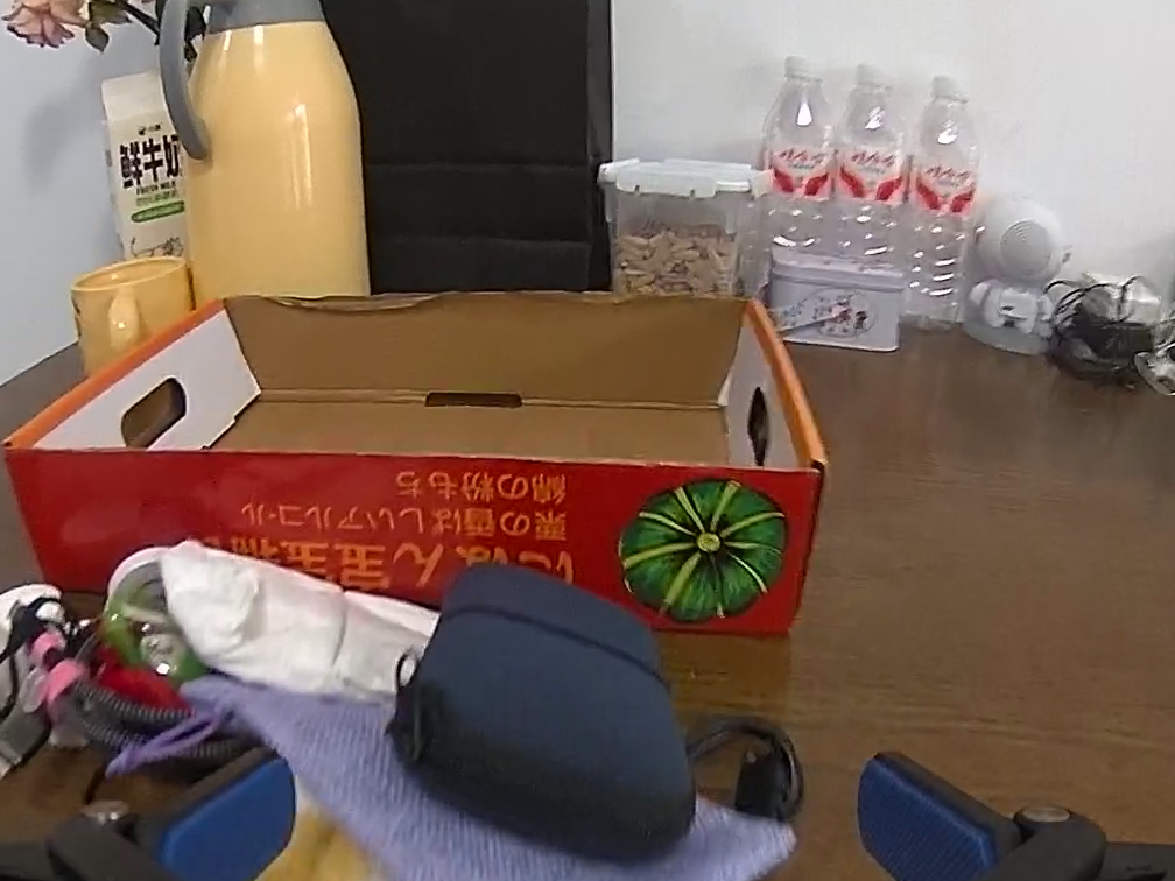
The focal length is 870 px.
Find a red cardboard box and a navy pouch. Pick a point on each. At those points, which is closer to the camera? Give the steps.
Red cardboard box: pixel (633, 399), depth ≈ 51.6 cm
Navy pouch: pixel (535, 713), depth ≈ 19.1 cm
Depths: 19.1 < 51.6
Closer to the camera: navy pouch
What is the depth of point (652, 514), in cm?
30.1
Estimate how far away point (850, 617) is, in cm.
33.5
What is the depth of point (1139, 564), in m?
0.370
